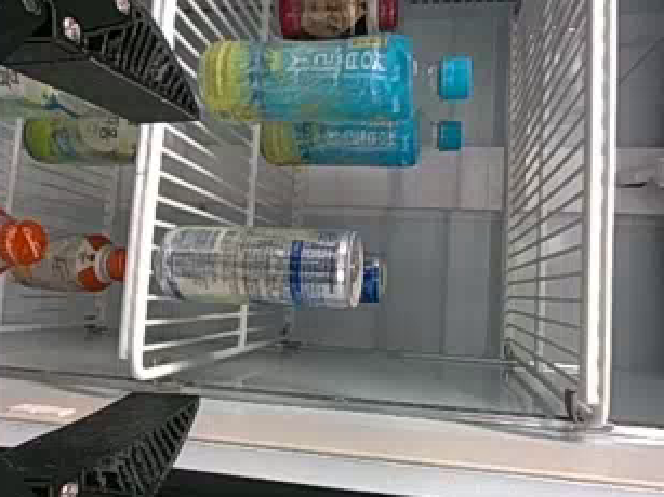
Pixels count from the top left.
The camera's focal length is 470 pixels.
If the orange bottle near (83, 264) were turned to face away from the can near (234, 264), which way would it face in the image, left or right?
left

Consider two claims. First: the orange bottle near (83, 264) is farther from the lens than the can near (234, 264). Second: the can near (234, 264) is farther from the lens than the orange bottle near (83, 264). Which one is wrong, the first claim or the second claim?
the second claim

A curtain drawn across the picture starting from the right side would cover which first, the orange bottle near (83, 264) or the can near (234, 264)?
the can

